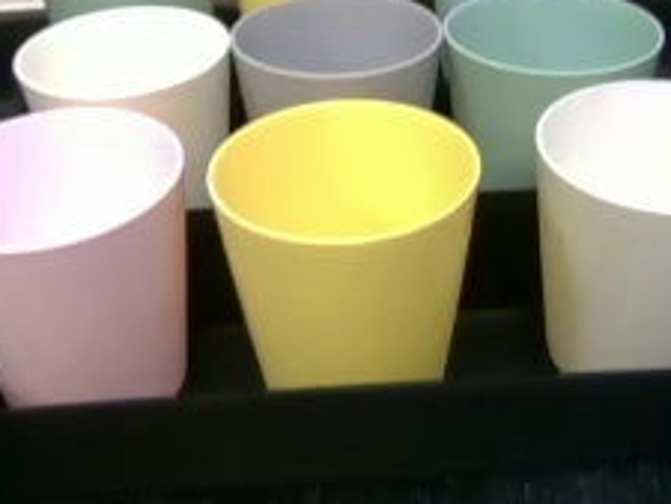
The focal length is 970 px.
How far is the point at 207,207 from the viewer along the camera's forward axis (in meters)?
0.355

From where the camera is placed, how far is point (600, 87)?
299 millimetres

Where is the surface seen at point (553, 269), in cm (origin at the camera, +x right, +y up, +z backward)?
(6.6, -0.5, -29.3)

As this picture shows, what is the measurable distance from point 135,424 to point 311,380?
0.164 feet

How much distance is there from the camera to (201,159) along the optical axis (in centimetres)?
34.8

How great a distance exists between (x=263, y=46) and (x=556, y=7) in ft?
0.368

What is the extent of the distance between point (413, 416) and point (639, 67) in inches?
5.50

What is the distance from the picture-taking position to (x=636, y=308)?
0.273m

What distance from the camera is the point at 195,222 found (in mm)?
322

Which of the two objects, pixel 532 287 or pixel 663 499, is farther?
pixel 532 287

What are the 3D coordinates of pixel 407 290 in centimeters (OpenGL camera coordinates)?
(1.9, -1.0, -25.3)

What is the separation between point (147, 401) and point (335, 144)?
9.6 centimetres

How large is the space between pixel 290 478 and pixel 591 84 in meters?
0.155

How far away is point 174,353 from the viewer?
11.68 inches

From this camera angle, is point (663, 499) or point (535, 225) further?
point (535, 225)

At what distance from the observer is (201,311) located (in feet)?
1.113

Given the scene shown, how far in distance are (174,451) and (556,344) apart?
0.124 metres

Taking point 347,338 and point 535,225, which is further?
point 535,225

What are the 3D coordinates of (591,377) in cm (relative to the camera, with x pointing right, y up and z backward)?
(7.1, -3.4, -26.7)

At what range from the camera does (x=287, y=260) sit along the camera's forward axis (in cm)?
24.6

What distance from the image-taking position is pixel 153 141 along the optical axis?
290 millimetres
